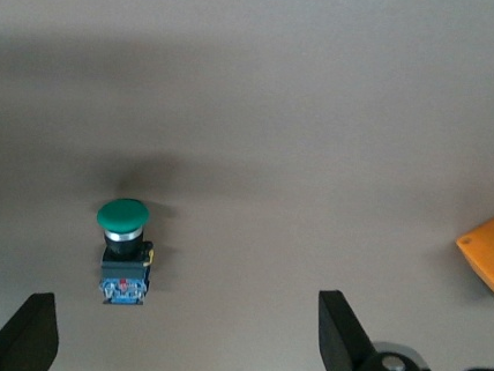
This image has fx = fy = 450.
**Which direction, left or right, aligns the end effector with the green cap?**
Left.

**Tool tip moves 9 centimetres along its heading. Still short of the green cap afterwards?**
Yes.

